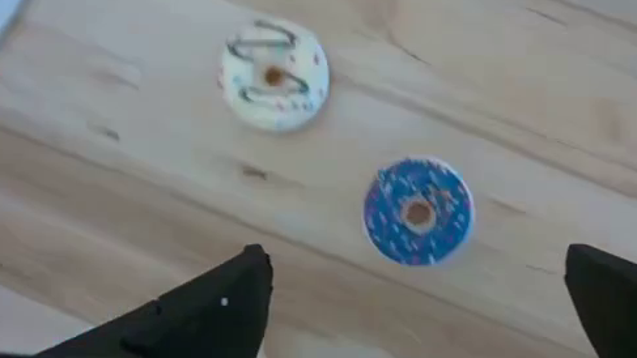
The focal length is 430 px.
Operator: If the goal is to move the gripper away from the tiny white donut near (276, 76), is the correct sideways direction left or right?
Robot: right
Operator: Is the perpendicular distance from the tiny blue donut near (417, 213) to the gripper's pointing axis greater than 30 millimeters? True or false?
Robot: false
Operator: With the tiny white donut near (276, 76) as the fixed target, is the tiny blue donut near (417, 213) moved down or up in the image?
Robot: up
